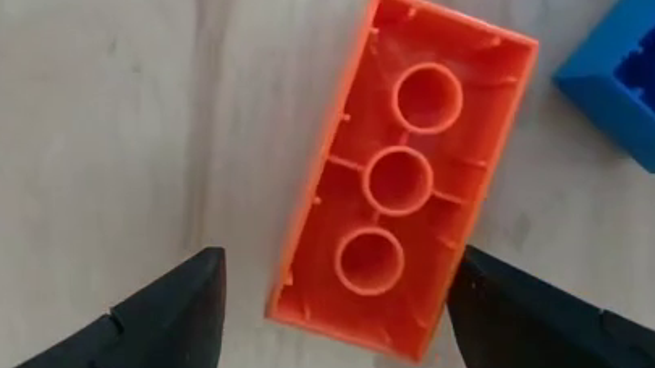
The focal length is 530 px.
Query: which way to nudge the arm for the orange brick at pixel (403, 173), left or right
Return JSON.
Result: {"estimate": "right"}
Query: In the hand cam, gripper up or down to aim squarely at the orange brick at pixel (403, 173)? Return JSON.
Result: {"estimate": "up"}
